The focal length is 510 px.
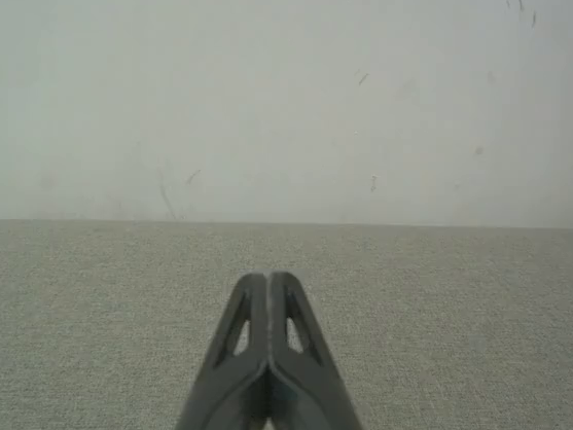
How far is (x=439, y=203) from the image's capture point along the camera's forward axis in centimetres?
65.7

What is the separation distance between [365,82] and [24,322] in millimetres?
421

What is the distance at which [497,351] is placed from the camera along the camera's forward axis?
330 millimetres

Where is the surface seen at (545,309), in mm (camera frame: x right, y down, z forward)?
(190, 69, 374)

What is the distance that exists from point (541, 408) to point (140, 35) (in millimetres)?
503

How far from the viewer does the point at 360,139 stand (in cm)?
61.4

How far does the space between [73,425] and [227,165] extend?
39.8 cm

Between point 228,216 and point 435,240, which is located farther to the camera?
point 228,216

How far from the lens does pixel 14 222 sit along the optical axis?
0.505 meters

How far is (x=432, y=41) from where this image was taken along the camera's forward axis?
56.1 centimetres

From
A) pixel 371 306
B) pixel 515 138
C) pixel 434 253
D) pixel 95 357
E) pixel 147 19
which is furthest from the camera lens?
pixel 515 138

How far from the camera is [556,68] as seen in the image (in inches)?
22.77

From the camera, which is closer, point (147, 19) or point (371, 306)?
point (371, 306)

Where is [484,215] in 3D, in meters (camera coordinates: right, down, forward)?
(0.257, 0.001, 0.668)

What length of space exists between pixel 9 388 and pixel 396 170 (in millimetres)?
478

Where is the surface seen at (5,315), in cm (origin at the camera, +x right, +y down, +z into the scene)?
(-19.8, 7.1, 35.6)

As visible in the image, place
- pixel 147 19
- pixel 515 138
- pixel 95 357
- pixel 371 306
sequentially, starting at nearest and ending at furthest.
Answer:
pixel 95 357 < pixel 371 306 < pixel 147 19 < pixel 515 138

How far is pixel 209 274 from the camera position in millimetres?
408

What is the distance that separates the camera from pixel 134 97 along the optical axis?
0.583 meters

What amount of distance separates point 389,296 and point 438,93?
0.305 m

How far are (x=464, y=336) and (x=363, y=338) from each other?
6.8 centimetres

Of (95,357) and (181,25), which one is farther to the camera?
(181,25)

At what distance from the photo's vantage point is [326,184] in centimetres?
64.0
